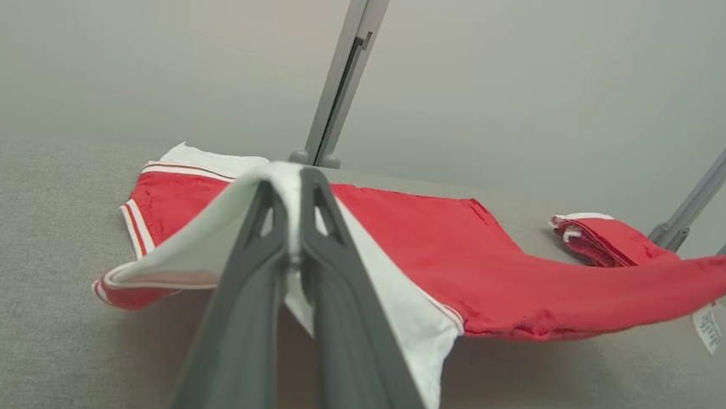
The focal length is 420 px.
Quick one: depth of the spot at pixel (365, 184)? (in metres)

0.562 metres

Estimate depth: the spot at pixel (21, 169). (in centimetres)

35.3 centimetres

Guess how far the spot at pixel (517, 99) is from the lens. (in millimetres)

932 millimetres

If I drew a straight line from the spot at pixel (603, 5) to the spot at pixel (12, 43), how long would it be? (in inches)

43.2 inches

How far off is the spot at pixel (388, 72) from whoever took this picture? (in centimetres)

81.1 centimetres

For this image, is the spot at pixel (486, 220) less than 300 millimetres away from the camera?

nope

